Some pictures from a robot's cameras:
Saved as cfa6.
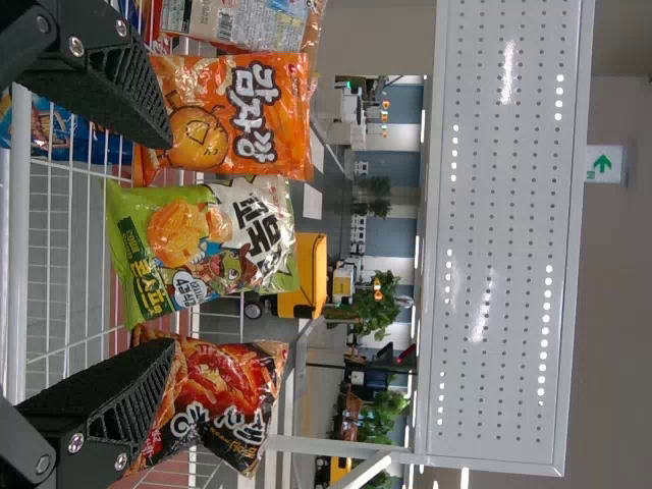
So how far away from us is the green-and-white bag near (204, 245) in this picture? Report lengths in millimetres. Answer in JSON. {"estimate_mm": 456}
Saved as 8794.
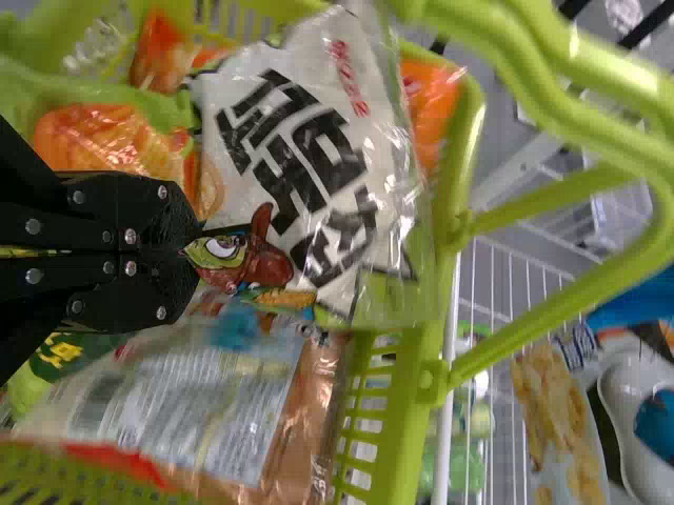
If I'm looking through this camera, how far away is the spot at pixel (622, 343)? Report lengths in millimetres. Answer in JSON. {"estimate_mm": 325}
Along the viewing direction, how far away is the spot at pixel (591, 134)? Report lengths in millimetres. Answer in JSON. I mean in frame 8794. {"estimate_mm": 100}
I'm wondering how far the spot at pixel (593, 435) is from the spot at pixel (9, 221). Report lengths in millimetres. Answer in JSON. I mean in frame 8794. {"estimate_mm": 378}
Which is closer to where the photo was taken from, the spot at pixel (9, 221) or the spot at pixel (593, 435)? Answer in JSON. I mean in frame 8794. {"estimate": "spot at pixel (9, 221)"}
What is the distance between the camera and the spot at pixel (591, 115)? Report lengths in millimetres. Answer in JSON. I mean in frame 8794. {"estimate_mm": 99}
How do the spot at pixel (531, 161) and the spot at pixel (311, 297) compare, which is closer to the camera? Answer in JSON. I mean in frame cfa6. {"estimate": "spot at pixel (531, 161)"}
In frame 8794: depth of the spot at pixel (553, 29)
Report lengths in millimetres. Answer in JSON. {"estimate_mm": 95}
